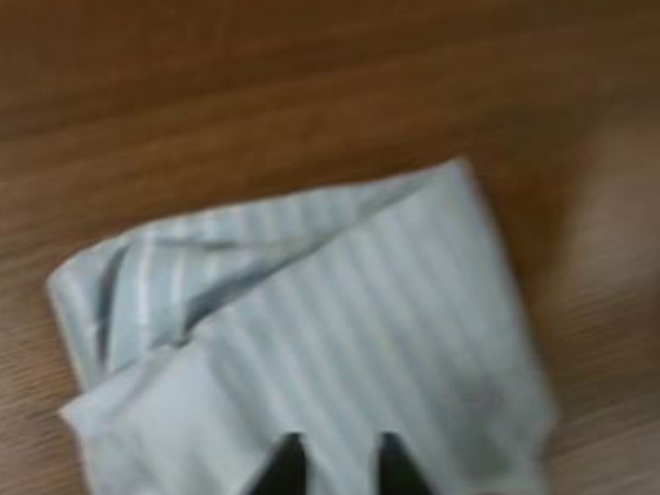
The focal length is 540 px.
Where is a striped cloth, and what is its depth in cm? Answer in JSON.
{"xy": [306, 312], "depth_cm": 20.1}
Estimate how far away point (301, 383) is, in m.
0.20
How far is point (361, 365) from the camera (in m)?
0.20
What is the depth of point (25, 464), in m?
0.18
